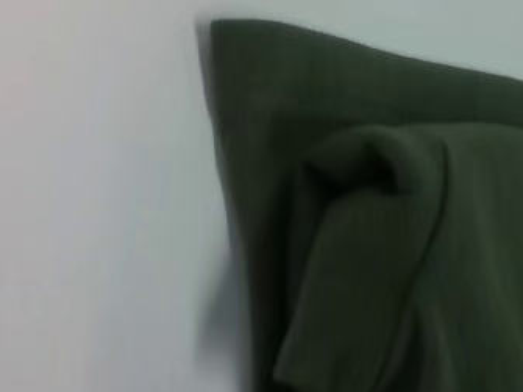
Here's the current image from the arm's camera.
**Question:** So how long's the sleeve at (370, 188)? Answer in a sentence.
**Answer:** The length of the sleeve at (370, 188) is about 52 millimeters.

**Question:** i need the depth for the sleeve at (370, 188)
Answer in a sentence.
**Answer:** Measured from the camera, the sleeve at (370, 188) is 180 millimeters away.

